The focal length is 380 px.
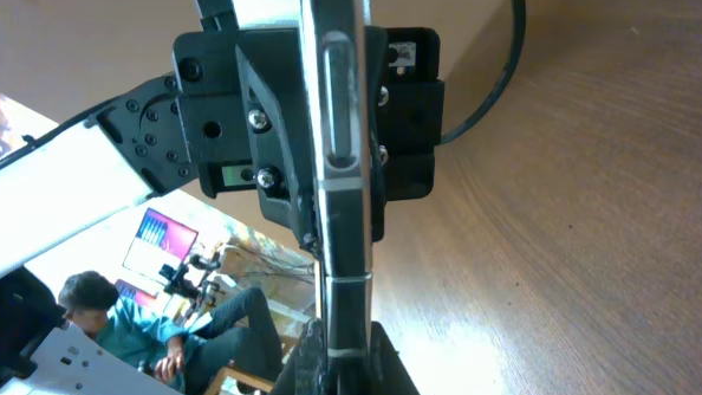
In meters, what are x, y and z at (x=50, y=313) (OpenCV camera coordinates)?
(-0.250, 0.097, 0.318)

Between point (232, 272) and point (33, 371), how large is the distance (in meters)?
1.863

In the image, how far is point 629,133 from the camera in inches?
13.79

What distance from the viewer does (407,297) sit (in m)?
0.521

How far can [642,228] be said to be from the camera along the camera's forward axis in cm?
29.8

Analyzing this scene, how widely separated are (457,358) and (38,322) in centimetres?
37.7

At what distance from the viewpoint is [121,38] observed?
2.234 ft

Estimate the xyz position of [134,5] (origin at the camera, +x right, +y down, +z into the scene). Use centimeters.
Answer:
(-37.6, -33.4, 66.5)

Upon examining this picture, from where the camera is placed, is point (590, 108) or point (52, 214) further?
point (590, 108)

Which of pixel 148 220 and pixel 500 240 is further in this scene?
pixel 148 220

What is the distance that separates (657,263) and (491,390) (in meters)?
0.173

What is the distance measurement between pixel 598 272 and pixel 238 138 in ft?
1.000

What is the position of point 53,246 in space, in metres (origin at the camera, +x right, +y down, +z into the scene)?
(-0.193, 0.032, 0.249)

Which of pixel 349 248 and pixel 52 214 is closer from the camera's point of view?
pixel 349 248

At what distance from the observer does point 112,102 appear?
8.10 inches

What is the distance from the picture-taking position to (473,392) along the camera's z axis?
0.356 m

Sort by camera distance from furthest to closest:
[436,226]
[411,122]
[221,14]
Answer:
[436,226]
[221,14]
[411,122]

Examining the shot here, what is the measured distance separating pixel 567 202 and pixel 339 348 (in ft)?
1.213

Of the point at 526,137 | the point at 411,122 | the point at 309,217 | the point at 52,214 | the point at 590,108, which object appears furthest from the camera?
the point at 526,137

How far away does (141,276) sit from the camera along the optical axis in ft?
6.687

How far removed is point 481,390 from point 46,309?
38.4 centimetres

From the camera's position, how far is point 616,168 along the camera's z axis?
0.344 meters

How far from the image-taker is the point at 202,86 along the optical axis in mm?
146
